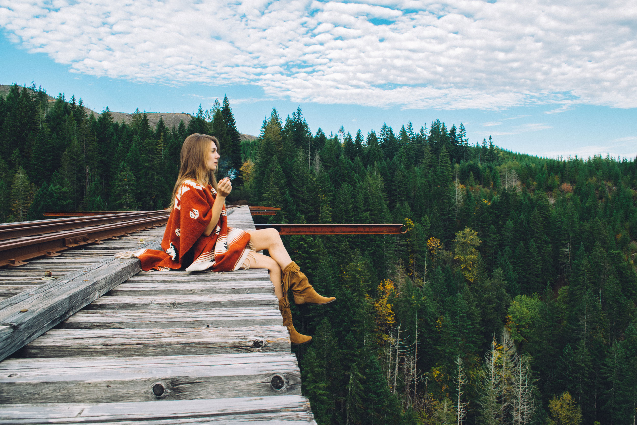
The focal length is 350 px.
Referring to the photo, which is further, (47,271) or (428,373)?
(428,373)

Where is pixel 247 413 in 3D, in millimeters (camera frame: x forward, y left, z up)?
(1176, 241, -677)

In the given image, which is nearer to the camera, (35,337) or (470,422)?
(35,337)

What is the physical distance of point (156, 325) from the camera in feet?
6.26

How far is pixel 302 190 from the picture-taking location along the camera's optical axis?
5312 centimetres

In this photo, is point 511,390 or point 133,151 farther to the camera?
point 133,151

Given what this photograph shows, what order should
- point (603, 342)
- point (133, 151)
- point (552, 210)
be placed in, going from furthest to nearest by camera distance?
point (552, 210) → point (133, 151) → point (603, 342)

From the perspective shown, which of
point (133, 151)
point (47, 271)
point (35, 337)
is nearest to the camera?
point (35, 337)

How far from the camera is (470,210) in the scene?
6662 cm

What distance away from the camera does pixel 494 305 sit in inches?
1779

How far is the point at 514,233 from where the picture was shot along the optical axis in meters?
63.3

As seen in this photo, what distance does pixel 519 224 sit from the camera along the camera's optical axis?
6369 cm

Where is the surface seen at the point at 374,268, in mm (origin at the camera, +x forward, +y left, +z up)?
(49125, -7920, -7830)

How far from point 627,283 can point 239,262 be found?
71.7 metres

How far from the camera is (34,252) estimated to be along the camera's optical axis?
3.91 metres

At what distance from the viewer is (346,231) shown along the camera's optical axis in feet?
22.2

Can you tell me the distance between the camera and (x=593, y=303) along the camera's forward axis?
140 feet

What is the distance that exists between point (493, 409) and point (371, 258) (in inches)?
885

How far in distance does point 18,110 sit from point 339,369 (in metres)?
67.2

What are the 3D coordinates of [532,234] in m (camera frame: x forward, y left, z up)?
(62.81, -38.60, -3.95)

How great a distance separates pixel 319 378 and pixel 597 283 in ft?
166

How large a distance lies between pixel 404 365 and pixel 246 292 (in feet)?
129

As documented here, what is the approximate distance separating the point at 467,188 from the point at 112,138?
71.1 m
